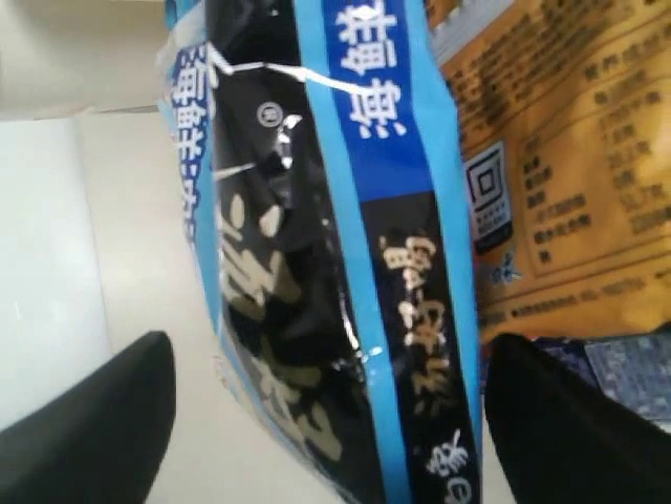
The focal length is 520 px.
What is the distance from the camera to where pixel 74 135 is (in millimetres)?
857

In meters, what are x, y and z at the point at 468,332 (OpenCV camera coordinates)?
(0.024, 0.018, 0.092)

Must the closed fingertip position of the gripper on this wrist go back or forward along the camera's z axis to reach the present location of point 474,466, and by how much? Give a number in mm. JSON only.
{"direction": "back", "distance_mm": 32}

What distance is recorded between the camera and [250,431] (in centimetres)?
41.3

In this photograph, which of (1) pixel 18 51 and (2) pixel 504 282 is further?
(1) pixel 18 51

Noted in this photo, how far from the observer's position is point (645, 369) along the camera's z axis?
0.348 ft

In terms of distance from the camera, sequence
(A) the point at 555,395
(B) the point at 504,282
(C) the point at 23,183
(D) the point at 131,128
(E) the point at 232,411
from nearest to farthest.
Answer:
(A) the point at 555,395, (B) the point at 504,282, (E) the point at 232,411, (D) the point at 131,128, (C) the point at 23,183

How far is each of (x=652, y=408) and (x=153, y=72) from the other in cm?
27.7

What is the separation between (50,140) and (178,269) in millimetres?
479

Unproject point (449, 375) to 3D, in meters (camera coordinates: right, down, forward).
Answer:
(0.020, 0.025, 0.088)

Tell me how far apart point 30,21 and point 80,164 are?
68.0 cm

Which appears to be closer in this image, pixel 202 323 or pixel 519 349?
pixel 519 349

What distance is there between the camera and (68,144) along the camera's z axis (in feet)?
2.797

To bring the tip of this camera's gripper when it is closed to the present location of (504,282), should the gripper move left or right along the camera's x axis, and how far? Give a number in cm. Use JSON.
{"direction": "right", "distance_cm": 3.5}

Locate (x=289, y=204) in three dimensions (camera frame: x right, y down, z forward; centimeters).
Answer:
(-0.9, -0.5, 10.2)

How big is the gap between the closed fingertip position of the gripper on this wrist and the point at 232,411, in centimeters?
35.1

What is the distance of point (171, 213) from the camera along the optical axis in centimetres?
50.9

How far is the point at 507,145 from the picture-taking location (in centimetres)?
10.2

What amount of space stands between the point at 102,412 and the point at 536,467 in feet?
0.217

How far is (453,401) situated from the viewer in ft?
0.284

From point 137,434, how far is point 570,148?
0.087 meters

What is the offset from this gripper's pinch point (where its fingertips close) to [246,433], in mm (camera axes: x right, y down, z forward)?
(-68, 131, 297)

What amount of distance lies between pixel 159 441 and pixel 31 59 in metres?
0.222

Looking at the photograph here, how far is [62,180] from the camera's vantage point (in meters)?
0.845

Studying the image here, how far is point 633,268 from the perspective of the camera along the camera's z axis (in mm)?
84

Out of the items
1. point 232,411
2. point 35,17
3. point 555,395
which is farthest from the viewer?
point 232,411
